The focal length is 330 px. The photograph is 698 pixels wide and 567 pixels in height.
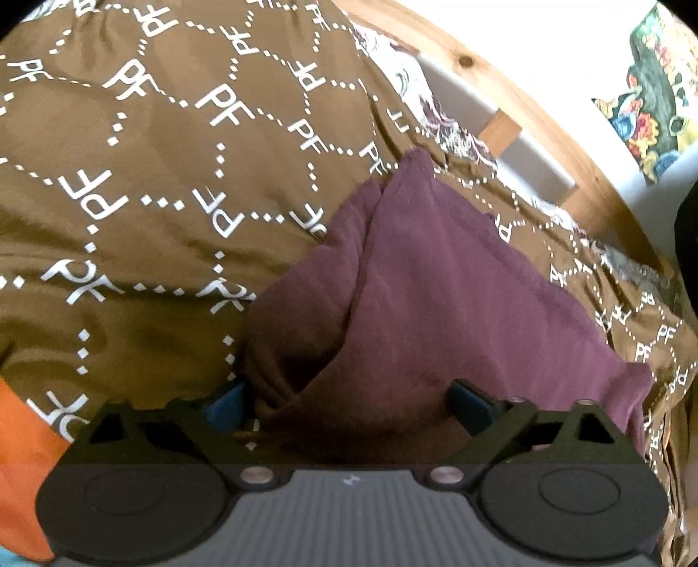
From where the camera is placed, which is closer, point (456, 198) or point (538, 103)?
point (456, 198)

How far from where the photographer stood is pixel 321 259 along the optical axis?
178mm

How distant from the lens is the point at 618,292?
0.34 m

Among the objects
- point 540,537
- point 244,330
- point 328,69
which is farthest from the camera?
point 328,69

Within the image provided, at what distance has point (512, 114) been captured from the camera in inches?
14.82

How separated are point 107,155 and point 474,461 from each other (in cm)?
19.4

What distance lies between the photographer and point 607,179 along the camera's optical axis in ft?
1.30

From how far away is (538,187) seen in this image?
0.46 m

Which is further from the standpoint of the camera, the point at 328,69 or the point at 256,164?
the point at 328,69

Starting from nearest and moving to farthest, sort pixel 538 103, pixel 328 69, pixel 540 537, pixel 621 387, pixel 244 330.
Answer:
1. pixel 540 537
2. pixel 244 330
3. pixel 328 69
4. pixel 621 387
5. pixel 538 103

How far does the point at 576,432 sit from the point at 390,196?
7.82 inches

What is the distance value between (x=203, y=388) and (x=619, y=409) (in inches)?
15.41

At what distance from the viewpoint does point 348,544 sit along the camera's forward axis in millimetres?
40

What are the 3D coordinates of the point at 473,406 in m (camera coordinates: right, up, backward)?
(0.050, -0.043, -0.121)

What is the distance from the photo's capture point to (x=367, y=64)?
0.28 m

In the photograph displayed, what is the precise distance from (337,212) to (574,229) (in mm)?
448

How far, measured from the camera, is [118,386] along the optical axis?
10.9 cm

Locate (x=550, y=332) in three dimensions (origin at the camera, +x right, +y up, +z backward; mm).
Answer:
(192, -29, -270)

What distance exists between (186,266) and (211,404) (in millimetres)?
71

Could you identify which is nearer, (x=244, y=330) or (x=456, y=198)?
(x=244, y=330)

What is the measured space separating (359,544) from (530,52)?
0.60 m

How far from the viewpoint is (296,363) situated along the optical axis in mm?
144

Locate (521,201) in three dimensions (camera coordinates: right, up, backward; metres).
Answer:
(0.208, 0.124, -0.345)
